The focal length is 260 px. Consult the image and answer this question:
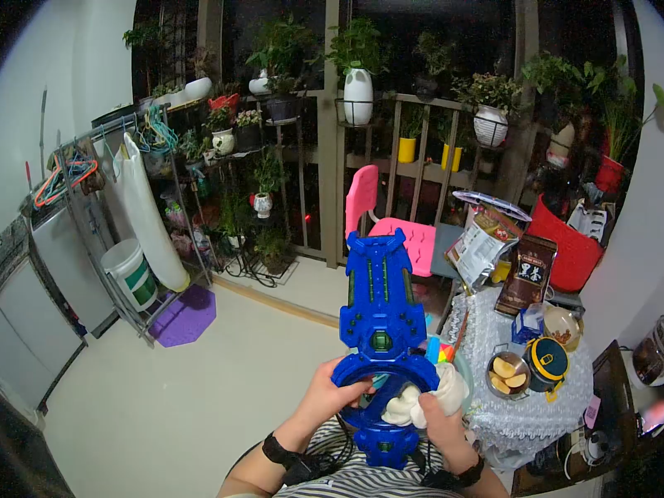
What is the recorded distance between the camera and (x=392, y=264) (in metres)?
0.268

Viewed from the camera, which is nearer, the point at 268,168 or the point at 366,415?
the point at 366,415

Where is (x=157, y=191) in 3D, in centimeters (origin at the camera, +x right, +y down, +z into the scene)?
(-133.1, -43.2, 157.5)

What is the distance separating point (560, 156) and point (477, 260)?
591mm

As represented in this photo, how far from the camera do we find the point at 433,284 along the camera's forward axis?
4.462 ft

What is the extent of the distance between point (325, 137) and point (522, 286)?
1.086 meters

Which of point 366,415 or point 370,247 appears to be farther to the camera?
point 366,415

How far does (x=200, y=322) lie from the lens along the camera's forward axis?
1412mm

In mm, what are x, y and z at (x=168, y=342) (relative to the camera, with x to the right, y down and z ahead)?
(-1012, 562, 1258)

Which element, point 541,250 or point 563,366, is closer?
point 563,366

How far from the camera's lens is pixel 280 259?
1550 mm

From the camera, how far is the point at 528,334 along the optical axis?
54.6 cm

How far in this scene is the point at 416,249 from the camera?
3.634 ft

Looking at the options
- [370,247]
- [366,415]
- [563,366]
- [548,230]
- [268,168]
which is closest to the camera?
[370,247]

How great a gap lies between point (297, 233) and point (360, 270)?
1424 mm

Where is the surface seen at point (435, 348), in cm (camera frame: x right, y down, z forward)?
(24.4, 23.9, 54.5)

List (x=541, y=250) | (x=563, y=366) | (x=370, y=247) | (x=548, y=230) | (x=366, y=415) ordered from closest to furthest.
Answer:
(x=370, y=247)
(x=366, y=415)
(x=563, y=366)
(x=541, y=250)
(x=548, y=230)

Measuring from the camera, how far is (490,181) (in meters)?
1.017

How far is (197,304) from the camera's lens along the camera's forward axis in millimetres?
1517

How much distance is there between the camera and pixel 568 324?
578 millimetres

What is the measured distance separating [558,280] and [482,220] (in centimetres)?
45.1

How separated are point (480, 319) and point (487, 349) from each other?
4.52 inches

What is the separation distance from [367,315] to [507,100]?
95.4cm
